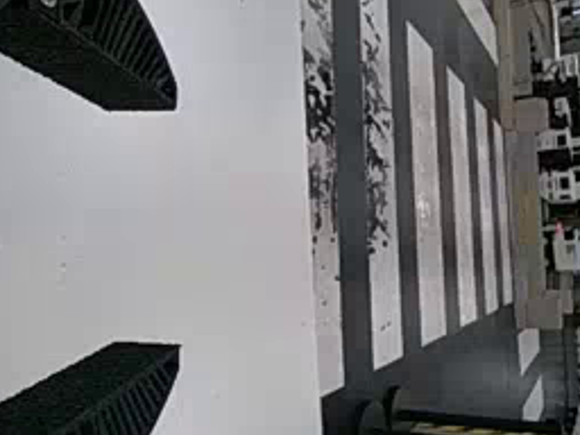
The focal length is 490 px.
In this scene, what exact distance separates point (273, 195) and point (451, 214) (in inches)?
138.50

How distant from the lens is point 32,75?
43.1cm

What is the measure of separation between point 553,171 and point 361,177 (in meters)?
6.97

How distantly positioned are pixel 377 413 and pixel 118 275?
227.2 centimetres

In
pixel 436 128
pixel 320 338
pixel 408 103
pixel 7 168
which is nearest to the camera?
pixel 7 168

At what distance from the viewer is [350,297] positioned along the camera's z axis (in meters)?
2.40

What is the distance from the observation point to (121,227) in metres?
0.49

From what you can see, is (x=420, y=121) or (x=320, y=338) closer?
(x=320, y=338)

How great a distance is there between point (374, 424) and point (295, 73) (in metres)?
2.12

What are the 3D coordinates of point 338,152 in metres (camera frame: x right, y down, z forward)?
(0.246, -0.317, 2.422)

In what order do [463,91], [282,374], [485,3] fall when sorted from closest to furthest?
1. [282,374]
2. [463,91]
3. [485,3]

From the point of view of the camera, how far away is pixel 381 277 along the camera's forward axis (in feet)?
8.91

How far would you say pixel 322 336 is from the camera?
2163 mm

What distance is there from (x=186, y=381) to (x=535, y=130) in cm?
674.1

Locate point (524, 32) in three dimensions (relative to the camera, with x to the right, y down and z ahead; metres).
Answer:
(3.530, -2.793, 7.033)

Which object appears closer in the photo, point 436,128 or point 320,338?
point 320,338

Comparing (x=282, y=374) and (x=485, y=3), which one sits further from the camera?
(x=485, y=3)

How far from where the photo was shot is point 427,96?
3617mm

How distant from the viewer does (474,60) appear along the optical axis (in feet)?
16.44

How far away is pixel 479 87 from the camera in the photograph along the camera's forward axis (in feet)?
16.84

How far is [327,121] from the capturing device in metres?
2.34

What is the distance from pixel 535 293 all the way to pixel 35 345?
22.613 ft

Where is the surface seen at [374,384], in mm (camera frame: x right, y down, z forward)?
(452, 881, 2547)
